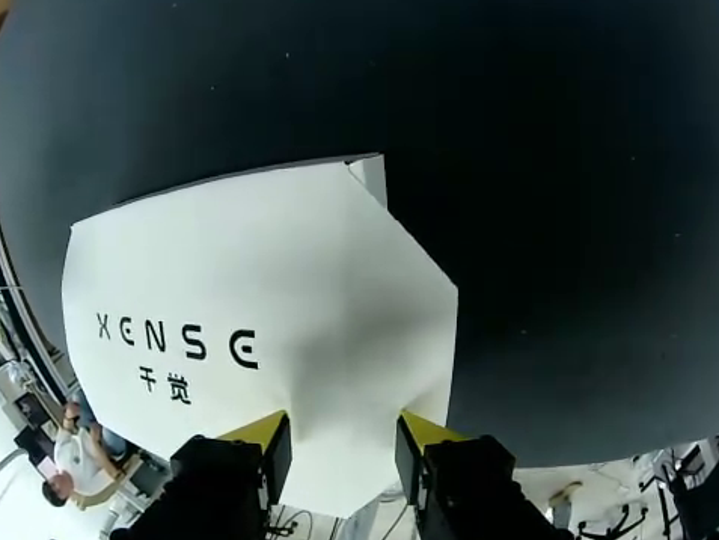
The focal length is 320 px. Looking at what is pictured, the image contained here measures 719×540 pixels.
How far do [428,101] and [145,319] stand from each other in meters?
0.162

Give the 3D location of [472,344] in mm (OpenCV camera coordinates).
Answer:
(58, 37, 150)

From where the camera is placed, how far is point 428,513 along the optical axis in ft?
0.213

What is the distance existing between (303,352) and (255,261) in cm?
3.7

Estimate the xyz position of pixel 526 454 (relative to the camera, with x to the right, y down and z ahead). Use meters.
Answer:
(0.121, 0.126, 0.173)

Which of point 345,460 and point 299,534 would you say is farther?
point 299,534

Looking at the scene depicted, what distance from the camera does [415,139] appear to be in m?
0.120

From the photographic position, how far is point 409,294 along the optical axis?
0.354 feet

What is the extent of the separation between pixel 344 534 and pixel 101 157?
39.82 inches

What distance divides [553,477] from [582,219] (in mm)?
1856

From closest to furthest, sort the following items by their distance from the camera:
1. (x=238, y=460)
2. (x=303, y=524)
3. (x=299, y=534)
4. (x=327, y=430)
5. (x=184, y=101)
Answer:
(x=238, y=460), (x=327, y=430), (x=184, y=101), (x=303, y=524), (x=299, y=534)

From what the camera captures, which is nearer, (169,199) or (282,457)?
(282,457)

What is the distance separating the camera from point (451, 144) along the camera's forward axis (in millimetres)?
117

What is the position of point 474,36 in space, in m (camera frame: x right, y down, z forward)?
(0.047, -0.093, 0.095)

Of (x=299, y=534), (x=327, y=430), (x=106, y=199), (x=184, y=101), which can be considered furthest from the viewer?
(x=299, y=534)

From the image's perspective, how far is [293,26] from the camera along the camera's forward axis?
0.109 meters

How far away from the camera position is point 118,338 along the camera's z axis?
13.7cm

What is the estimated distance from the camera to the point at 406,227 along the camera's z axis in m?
0.136

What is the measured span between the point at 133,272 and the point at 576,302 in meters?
0.215

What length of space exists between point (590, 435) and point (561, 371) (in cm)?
7.5

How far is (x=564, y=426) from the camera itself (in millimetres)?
155

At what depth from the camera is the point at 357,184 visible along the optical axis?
3.98 inches
